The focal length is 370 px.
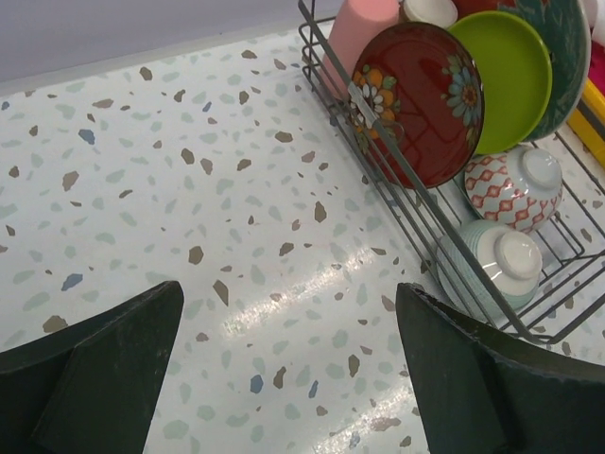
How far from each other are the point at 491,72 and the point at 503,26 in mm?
45

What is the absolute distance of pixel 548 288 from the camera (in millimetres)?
448

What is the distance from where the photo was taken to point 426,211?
0.449 metres

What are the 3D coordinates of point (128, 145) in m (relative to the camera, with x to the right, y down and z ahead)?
(-0.192, -0.090, 0.390)

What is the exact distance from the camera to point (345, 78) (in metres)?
0.350

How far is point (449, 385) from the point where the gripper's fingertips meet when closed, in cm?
7.1

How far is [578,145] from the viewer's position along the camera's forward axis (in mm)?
555

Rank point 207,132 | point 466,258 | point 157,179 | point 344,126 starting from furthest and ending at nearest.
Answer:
point 344,126 → point 207,132 → point 157,179 → point 466,258

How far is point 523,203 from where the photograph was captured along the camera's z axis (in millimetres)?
403

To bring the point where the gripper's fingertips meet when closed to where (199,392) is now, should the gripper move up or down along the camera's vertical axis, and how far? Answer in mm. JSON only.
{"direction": "down", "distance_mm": 118}

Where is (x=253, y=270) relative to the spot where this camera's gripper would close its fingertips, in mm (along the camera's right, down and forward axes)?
(-47, 17, 225)

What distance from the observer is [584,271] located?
1.543ft

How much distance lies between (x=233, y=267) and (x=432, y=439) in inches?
11.27

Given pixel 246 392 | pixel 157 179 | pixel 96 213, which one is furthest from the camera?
pixel 157 179

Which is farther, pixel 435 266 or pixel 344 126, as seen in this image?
pixel 344 126

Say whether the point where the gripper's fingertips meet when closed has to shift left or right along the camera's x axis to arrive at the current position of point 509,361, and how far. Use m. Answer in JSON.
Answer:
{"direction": "right", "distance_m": 0.048}

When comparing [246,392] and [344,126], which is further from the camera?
[344,126]

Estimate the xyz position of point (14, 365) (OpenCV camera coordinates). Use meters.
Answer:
(-0.056, 0.026, 0.070)

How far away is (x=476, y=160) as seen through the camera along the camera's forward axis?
0.444 m

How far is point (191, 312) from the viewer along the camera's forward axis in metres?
0.345

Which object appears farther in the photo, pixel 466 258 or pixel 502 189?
pixel 502 189

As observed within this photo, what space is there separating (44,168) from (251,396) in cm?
29.9

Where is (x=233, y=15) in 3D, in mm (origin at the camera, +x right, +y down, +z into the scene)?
(-99, -282, 480)

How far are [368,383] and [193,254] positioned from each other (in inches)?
8.40

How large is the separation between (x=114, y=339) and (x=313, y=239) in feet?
1.019

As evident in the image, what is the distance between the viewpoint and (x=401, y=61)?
35.4cm

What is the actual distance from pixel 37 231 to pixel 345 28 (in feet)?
1.168
